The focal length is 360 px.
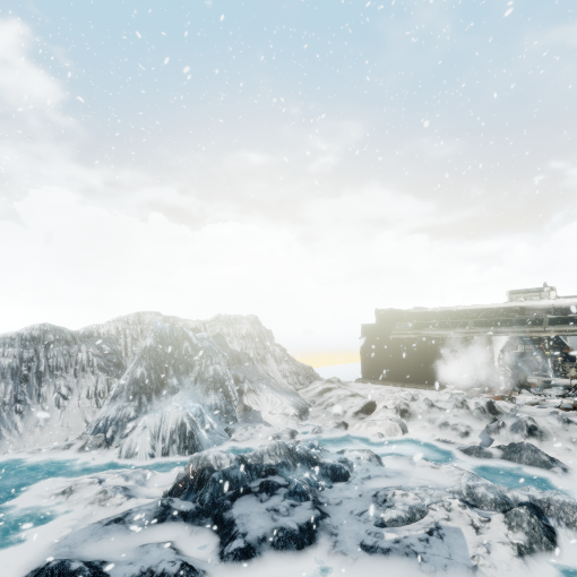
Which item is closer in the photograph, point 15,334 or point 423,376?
point 15,334

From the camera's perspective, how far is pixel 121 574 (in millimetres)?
6971

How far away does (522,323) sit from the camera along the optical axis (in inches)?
945

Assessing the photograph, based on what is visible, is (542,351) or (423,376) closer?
(423,376)

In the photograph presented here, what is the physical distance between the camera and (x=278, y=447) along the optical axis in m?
11.0

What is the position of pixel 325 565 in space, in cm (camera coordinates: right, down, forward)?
(72, 538, 742)

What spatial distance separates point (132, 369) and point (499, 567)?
55.7ft

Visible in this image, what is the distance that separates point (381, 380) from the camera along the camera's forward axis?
23402mm

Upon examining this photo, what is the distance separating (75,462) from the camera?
541 inches

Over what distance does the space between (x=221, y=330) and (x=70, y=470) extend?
13062 millimetres

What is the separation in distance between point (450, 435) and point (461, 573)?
8.52 meters

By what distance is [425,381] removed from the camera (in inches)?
851

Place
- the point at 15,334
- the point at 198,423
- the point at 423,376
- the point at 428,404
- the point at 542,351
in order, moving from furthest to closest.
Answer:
the point at 542,351
the point at 423,376
the point at 15,334
the point at 428,404
the point at 198,423

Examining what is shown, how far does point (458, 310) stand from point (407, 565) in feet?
60.5

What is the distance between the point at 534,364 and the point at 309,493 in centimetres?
2235

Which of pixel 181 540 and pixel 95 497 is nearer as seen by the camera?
pixel 181 540

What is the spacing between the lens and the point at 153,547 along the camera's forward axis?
7873 mm

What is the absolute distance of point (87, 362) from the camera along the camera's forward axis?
19801 millimetres

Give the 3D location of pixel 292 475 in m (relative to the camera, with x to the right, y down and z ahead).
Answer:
(0.11, 5.14, 10.31)

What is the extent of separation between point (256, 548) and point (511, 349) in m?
26.1

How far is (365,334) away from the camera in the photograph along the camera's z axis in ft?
83.7

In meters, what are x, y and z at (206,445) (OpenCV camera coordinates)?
(-3.20, 6.10, 14.54)

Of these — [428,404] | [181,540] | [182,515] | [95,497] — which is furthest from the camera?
[428,404]
